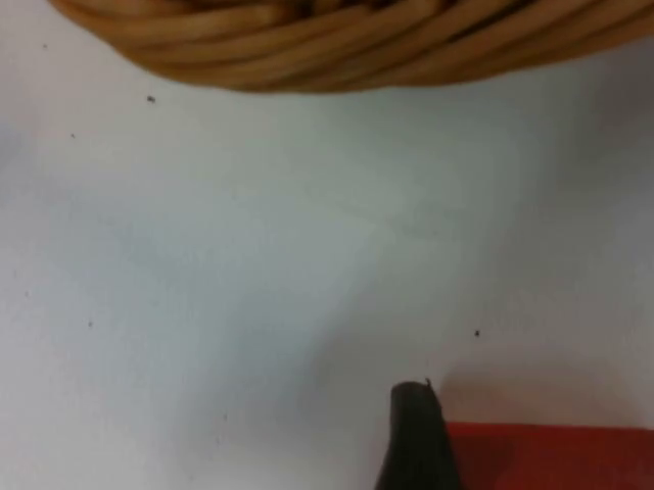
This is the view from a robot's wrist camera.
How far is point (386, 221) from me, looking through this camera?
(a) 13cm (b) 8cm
a
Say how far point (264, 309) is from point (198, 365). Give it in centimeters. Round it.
2cm
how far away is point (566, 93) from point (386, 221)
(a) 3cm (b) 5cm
b
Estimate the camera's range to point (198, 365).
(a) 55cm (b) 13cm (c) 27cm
b
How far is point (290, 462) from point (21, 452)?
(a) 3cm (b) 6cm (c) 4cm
b
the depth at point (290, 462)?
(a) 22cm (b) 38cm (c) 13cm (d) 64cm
c
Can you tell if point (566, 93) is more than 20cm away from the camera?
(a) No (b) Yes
a
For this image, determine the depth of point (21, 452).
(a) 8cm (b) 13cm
b
